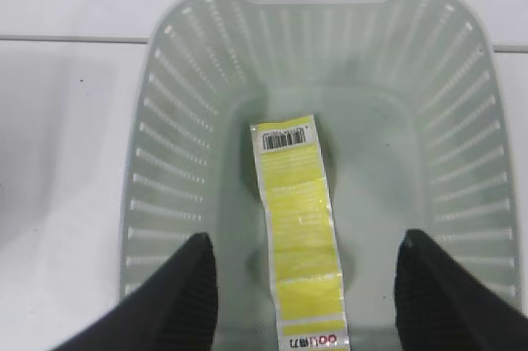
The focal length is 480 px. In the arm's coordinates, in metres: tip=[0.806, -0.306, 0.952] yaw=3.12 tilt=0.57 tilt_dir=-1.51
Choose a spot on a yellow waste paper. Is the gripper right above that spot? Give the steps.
Yellow waste paper: pixel (304, 263)
Spot straight below the gripper: (310, 227)
Offset right in the picture ≈ -0.004 m
Offset up in the picture ≈ -0.019 m
Picture right, in the arm's axes = (cos(yaw), sin(yaw)) = (cos(3.12), sin(3.12)) = (-1.000, 0.022)
Picture up, in the arm's axes = (-sin(yaw), cos(yaw)) = (-0.022, -1.000)
Move = offset right * picture right + offset up * picture up = -0.004 * (-1.000, 0.022) + (-0.019) * (-0.022, -1.000) = (0.004, 0.019) m
New position = tip + move = (0.806, -0.306) + (0.004, 0.019) = (0.810, -0.287) m
Length of the move = sqrt(0.004^2 + 0.019^2) = 0.019 m
Lined up (within 0.02 m)? 0.019 < 0.02, so yes
